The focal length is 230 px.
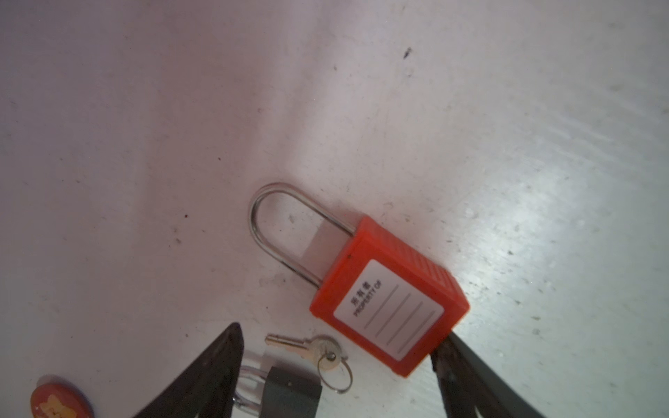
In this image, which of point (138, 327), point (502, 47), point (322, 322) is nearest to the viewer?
point (502, 47)

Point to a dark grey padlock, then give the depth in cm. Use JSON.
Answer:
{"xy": [290, 393], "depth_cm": 11.4}

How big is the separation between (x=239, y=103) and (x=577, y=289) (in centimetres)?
15.0

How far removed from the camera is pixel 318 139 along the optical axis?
0.095m

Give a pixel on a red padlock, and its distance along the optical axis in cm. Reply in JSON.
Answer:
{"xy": [389, 295], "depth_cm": 8.4}

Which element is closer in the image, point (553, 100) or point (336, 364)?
point (553, 100)

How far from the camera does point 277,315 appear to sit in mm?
118

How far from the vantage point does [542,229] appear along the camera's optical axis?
87 mm

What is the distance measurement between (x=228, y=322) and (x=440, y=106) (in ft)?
0.455

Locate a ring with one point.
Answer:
[350, 385]

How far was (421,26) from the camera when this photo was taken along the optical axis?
0.080m

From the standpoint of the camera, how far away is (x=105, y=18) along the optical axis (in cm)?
10.1

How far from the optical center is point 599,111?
7.6 cm

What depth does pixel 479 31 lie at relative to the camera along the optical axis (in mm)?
78

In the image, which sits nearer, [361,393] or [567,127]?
[567,127]

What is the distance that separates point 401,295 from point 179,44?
129 mm

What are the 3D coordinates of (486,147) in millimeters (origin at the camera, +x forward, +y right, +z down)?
(85, 54, -19)

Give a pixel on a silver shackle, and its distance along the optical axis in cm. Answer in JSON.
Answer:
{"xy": [267, 224], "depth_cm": 10.8}

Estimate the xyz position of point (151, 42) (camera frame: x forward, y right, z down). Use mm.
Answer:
(99, -78, -65)

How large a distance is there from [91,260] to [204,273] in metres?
0.074

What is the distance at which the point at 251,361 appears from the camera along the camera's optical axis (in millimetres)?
128
